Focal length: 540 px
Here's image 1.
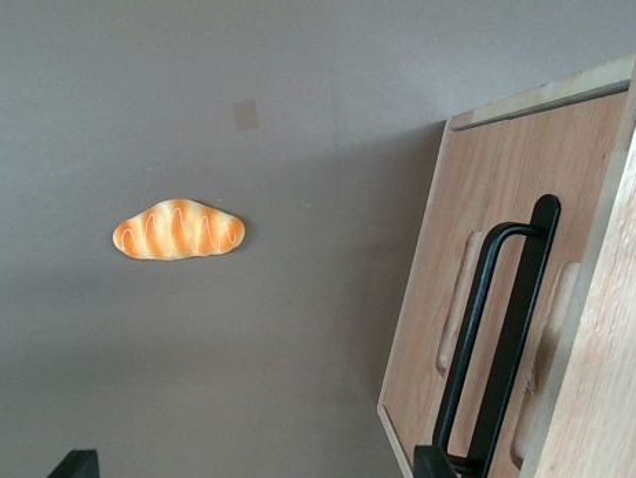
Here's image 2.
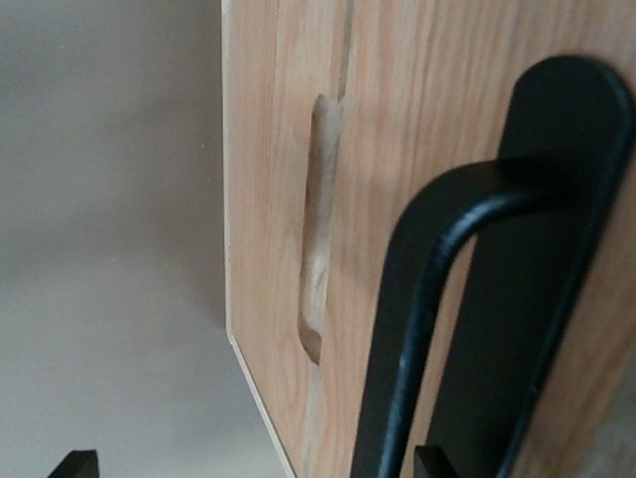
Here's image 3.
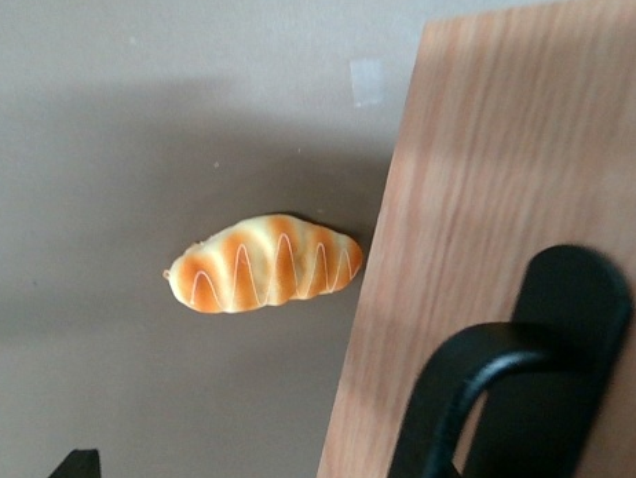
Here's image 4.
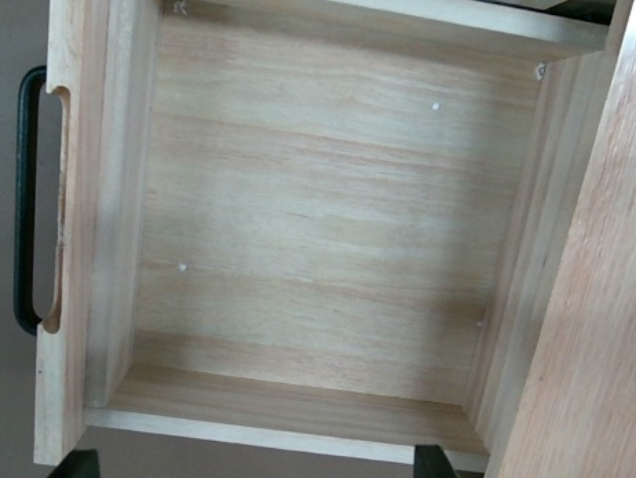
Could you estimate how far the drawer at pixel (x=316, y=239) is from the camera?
about 387 millimetres

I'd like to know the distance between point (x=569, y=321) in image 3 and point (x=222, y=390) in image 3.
about 315 millimetres

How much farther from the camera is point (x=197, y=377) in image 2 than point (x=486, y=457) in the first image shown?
100 millimetres

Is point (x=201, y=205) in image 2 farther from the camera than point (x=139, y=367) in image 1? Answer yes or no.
no

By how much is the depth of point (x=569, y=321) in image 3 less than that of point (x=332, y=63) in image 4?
231 millimetres

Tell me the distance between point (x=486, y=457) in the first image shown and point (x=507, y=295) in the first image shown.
about 108 millimetres

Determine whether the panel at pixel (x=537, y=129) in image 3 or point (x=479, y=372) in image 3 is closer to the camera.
point (x=479, y=372) in image 3

